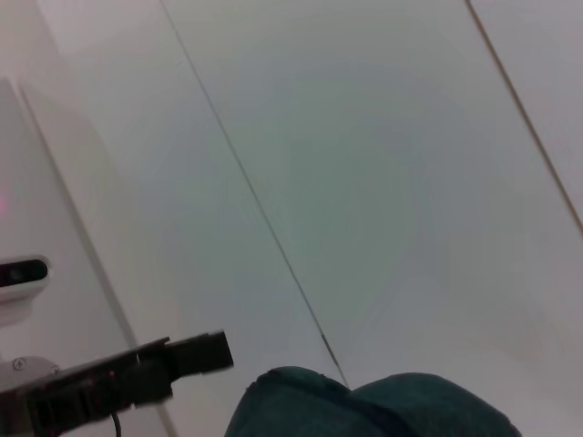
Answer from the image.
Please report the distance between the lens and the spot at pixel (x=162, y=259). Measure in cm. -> 98.4 cm
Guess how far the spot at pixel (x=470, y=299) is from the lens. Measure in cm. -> 51.2 cm
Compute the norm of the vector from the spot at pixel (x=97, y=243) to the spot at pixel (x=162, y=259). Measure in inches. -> 13.5 in
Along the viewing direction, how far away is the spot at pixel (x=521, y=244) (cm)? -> 45.6 cm
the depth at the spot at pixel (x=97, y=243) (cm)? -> 125.2 cm
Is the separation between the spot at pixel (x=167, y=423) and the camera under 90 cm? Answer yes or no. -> no
